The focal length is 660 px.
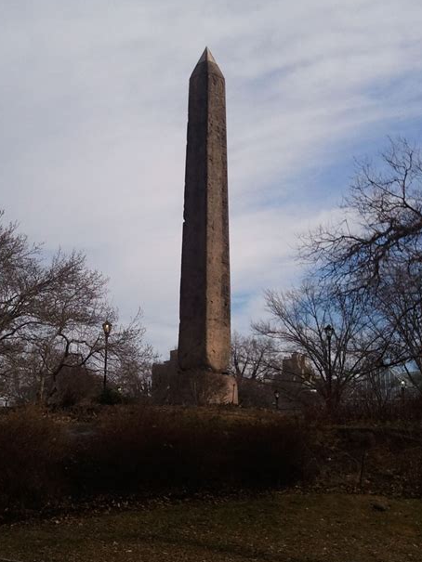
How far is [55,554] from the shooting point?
308 inches

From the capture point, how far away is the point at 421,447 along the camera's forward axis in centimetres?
1230

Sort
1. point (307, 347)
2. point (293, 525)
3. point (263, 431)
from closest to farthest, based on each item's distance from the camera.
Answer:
point (293, 525) < point (263, 431) < point (307, 347)

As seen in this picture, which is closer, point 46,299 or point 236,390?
point 236,390

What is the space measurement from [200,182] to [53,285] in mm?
10029

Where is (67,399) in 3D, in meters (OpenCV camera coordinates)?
(-3.46, 2.87, 15.91)

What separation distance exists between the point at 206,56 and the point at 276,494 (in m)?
11.8

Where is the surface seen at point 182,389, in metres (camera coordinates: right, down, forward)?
(-0.69, 2.63, 15.96)

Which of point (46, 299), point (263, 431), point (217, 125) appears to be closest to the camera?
point (263, 431)

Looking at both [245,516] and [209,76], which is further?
[209,76]

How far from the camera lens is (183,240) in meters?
16.2

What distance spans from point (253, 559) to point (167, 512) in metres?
2.51

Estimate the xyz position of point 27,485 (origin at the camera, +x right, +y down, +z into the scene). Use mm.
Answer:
(-2720, 3030, 9775)

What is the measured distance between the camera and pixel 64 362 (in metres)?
27.8

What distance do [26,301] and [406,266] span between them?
14584 mm

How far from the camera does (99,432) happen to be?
36.1 feet

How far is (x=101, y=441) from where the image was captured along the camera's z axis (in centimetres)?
1061

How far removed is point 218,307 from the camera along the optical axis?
51.6ft

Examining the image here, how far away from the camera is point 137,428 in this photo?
35.3 ft

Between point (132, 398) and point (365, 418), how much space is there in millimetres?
6007

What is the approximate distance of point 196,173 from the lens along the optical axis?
1633 centimetres

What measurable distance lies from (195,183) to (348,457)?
300 inches

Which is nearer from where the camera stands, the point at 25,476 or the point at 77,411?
the point at 25,476
